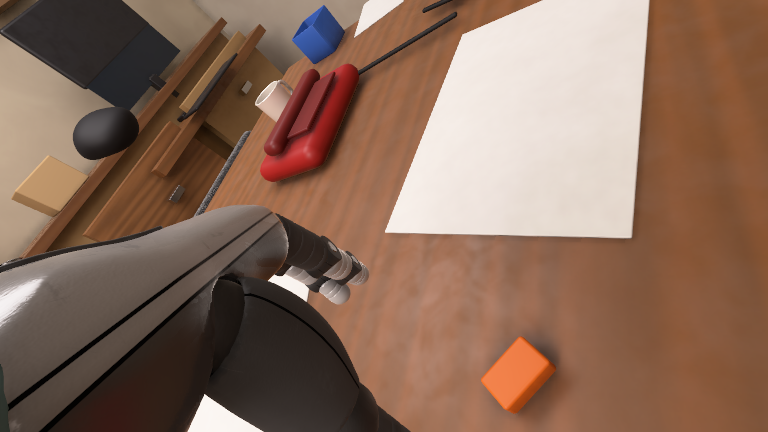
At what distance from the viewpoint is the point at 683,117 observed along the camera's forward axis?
31.2cm

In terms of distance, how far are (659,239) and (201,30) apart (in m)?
3.364

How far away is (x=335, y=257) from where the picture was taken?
6.63 inches

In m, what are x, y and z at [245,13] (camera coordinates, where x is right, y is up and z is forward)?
(-1.099, 1.607, 2.724)

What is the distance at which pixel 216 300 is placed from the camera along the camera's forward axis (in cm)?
7.7

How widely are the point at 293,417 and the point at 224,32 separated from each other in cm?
351.9

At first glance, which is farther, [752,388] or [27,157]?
[27,157]

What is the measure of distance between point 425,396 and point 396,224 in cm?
21.6

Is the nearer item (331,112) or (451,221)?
(451,221)

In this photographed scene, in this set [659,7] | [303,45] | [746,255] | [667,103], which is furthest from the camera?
[303,45]

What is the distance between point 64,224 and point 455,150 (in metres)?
2.032

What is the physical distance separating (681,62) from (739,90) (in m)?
0.066

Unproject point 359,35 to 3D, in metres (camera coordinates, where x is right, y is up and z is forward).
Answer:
(-0.073, 0.535, 1.017)

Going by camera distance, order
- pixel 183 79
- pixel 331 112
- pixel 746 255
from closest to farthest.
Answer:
pixel 746 255 < pixel 331 112 < pixel 183 79

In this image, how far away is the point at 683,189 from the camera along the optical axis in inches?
11.06

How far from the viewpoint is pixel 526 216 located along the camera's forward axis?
35.3 centimetres

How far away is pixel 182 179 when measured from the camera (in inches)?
79.04

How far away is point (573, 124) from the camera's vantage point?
37.8 centimetres

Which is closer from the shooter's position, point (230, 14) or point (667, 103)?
point (667, 103)

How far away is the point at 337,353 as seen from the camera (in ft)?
0.294

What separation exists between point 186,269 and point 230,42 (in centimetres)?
278.6

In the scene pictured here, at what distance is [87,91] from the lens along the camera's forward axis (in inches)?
84.22

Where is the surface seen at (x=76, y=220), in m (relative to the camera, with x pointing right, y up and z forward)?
(-1.567, -0.023, 1.750)
